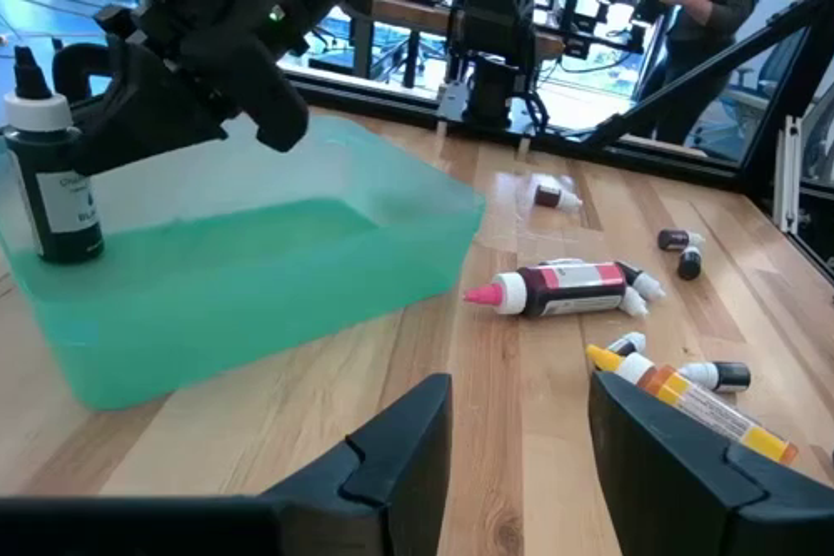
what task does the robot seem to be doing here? sorting small bottles into a bin
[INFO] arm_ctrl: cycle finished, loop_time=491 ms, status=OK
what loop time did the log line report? 491 ms
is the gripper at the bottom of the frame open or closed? It's open, with a clear gap between the two jaws.
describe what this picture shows A wrist view of a wooden table with a translucent green bin, another black robot arm at a dark bottle on the left, and several small bottles scattered on the right.
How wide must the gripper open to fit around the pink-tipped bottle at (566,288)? That'd be about 3.3 cm.
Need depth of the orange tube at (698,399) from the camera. 28.7 cm.
